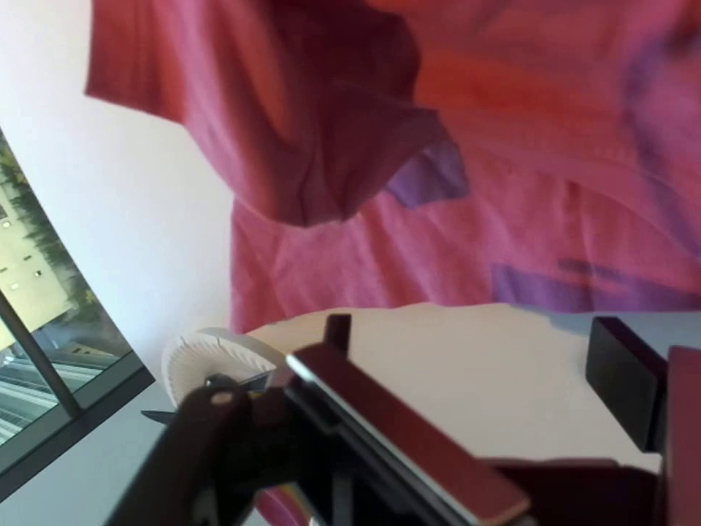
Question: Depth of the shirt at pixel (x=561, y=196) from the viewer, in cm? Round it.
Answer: 17

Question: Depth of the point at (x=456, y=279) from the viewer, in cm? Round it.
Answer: 22

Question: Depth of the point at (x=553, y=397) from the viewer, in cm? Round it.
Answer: 23

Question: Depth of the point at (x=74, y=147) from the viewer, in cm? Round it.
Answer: 38

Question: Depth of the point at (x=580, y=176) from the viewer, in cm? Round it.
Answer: 16

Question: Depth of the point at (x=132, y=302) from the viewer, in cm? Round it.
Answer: 47

